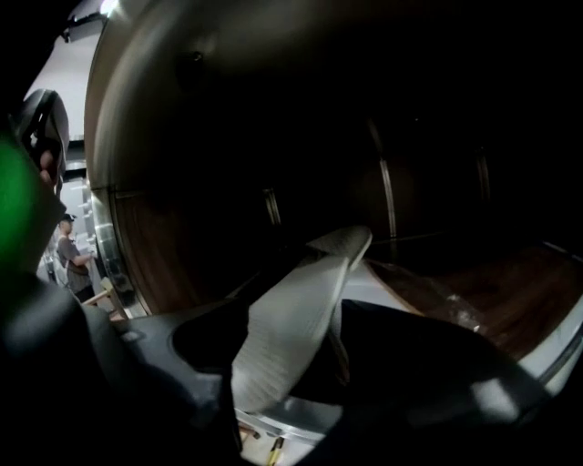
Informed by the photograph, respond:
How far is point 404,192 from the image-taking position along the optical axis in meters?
0.301

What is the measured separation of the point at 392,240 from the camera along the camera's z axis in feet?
1.104

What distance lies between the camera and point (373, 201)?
0.342 m

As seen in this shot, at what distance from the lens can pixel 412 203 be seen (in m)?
0.299

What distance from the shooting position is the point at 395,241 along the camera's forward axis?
0.328 metres

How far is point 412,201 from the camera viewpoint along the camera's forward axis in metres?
0.298

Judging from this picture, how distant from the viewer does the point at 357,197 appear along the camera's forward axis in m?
0.354

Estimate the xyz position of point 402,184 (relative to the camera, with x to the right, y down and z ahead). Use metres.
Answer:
(0.289, -0.128, 0.298)

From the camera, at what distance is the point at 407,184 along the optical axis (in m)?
0.292

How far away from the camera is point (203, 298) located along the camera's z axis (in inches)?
8.51
